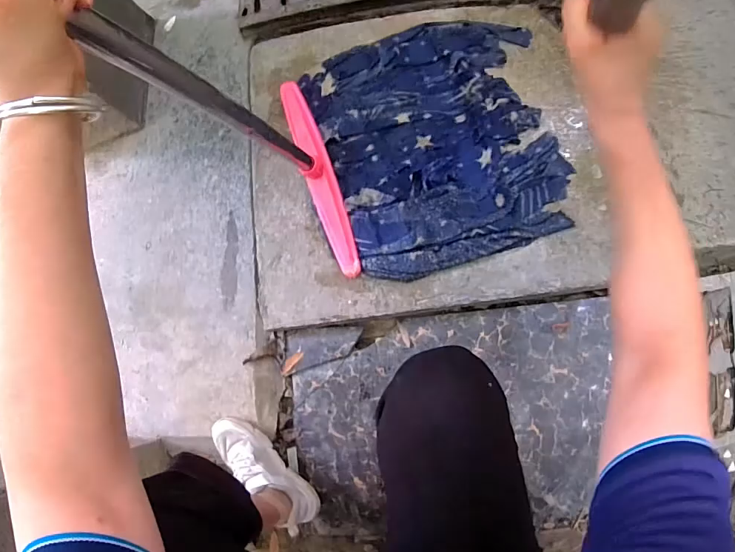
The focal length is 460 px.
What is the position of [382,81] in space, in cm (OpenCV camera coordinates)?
(3.2, -35.7, 78.8)

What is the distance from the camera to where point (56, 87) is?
6.82 inches

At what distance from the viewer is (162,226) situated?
87.3 centimetres

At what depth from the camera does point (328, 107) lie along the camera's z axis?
2.581 feet

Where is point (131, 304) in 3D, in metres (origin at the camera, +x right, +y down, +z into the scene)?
(-0.493, 0.056, 0.866)

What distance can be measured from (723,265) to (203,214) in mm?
1047

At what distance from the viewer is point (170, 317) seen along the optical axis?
0.847 meters

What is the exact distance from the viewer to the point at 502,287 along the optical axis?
740 millimetres

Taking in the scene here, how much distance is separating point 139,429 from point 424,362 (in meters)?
0.708

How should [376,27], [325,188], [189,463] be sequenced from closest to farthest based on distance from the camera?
[189,463] < [325,188] < [376,27]

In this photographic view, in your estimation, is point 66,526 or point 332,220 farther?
point 332,220

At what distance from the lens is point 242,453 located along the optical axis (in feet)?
2.464

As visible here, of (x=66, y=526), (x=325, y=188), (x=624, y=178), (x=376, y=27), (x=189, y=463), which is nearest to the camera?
(x=66, y=526)

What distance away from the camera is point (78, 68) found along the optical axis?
18.9cm

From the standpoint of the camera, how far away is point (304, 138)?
746mm

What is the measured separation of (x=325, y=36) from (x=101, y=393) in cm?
84.6

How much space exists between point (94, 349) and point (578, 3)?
0.398 m

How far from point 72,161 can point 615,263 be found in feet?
1.254

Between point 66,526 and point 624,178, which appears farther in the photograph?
point 624,178

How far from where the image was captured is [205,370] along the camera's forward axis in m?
0.825

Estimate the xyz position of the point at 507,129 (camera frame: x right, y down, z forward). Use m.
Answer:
(0.248, -0.258, 0.751)

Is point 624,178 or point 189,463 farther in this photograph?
point 189,463

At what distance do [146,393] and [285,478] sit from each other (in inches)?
13.67
